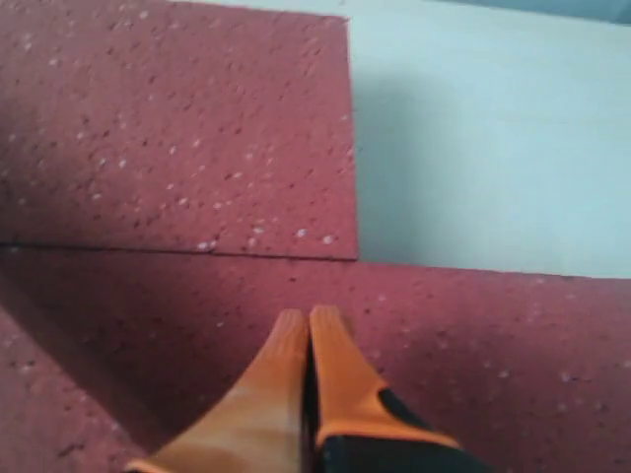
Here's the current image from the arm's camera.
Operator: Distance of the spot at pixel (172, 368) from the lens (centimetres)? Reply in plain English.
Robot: The depth is 14.7 cm.
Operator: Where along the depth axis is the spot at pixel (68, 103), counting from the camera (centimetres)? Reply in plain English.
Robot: 18.0 cm from the camera.
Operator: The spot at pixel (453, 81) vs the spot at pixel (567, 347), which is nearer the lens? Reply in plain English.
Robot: The spot at pixel (567, 347), it seems.
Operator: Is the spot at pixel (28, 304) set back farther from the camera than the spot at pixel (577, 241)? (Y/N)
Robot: N
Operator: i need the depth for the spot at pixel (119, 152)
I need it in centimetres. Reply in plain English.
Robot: It's about 17.5 cm away.
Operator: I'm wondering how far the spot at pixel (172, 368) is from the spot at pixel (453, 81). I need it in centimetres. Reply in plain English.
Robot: Estimated: 20.7 cm.
